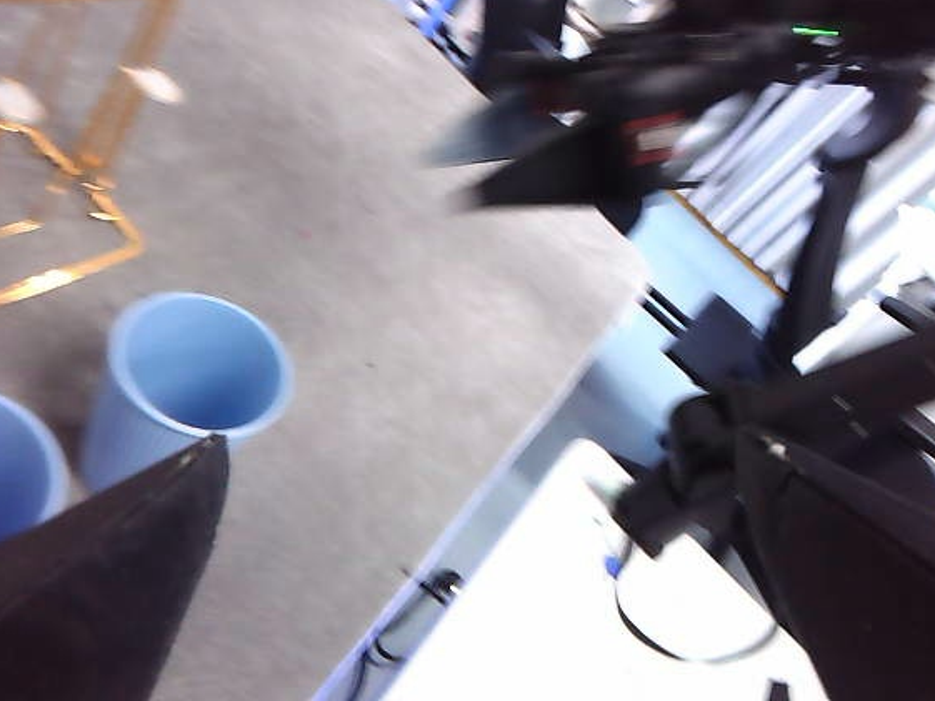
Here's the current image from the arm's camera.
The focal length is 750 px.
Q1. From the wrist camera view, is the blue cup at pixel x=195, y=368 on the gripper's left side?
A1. Yes.

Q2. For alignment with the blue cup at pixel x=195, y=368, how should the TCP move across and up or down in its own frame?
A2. Left 15.7cm, down 10.7cm.

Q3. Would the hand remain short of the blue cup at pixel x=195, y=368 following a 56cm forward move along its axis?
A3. No.

